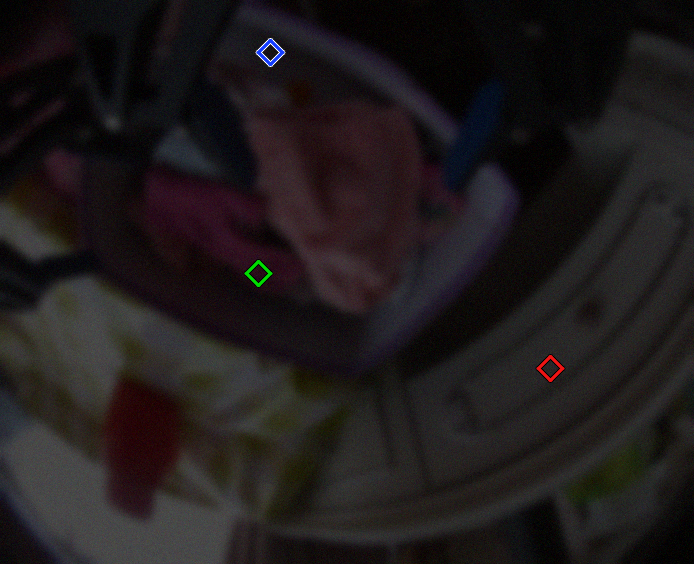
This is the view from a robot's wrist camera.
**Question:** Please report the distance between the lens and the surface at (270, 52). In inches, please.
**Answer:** Roughly 7.2 in from the viewpoint.

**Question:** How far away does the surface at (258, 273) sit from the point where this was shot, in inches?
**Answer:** It's 8.7 in away.

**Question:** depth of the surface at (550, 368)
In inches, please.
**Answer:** 7.8 in or so.

